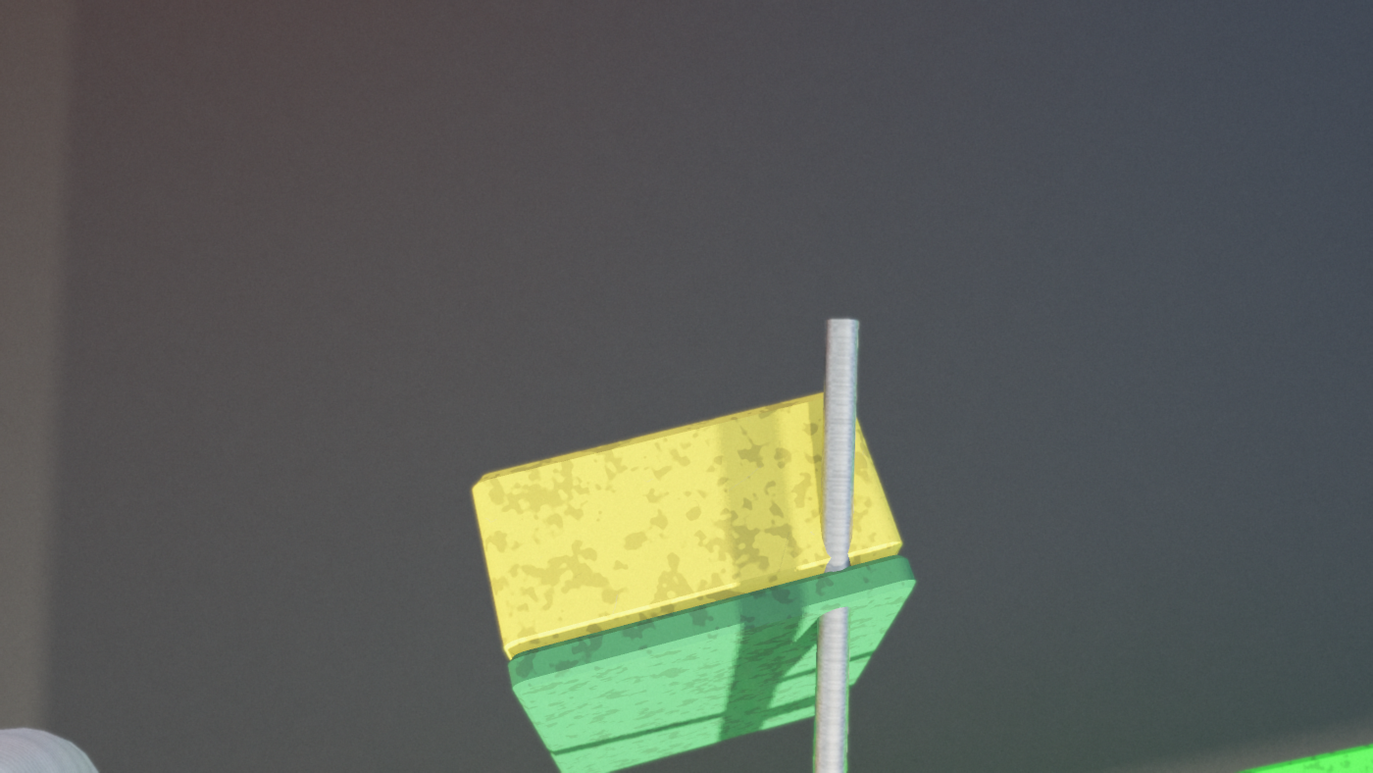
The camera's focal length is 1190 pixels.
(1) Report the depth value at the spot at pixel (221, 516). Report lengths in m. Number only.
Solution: 1.41
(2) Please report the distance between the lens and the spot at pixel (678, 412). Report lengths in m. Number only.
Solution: 1.48
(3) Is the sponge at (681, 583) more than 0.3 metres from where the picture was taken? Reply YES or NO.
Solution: NO
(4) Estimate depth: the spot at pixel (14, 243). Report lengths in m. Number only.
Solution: 1.58
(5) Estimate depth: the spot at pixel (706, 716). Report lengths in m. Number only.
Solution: 0.26
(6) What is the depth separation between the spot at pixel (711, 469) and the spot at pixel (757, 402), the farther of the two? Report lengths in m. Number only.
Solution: 1.28
